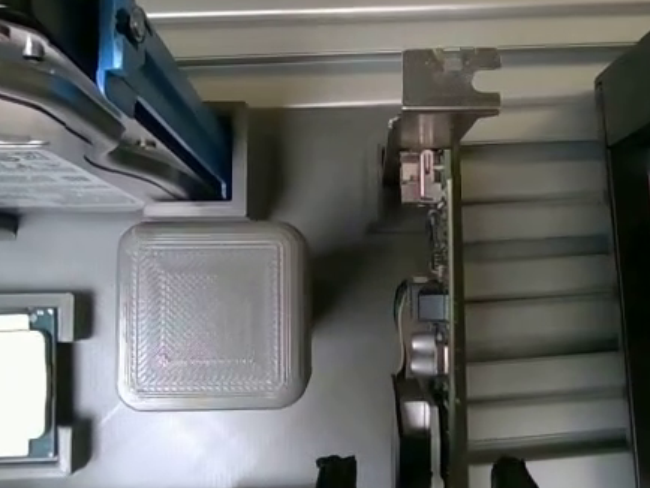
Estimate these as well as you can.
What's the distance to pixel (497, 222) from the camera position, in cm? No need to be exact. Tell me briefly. About 23 centimetres from the camera.
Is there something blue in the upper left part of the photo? Yes, there is a blue part in the upper left.
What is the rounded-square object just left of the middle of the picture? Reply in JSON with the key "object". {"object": "clear plastic container"}
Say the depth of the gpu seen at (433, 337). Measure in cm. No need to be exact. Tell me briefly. 16 centimetres, roughly.
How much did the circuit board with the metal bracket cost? Can't tell from the photo.
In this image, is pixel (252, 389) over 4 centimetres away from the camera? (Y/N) Y.
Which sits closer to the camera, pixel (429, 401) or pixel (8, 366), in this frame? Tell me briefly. The closer one is pixel (429, 401).
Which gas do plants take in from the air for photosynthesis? Plants take in carbon dioxide for photosynthesis.
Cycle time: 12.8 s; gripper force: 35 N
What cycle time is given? 12.8 s
